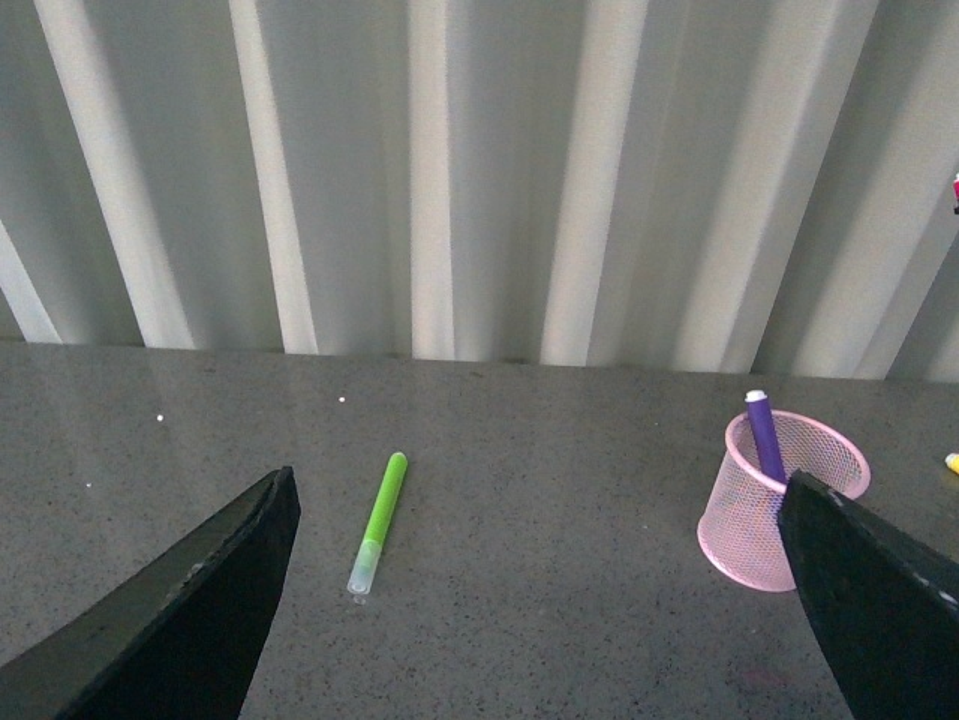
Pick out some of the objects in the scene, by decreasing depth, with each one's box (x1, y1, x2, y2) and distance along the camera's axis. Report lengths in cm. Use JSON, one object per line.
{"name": "purple marker", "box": [746, 390, 787, 484], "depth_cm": 41.5}
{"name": "pink mesh cup", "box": [697, 411, 871, 591], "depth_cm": 41.1}
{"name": "green marker", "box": [348, 452, 408, 604], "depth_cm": 40.8}

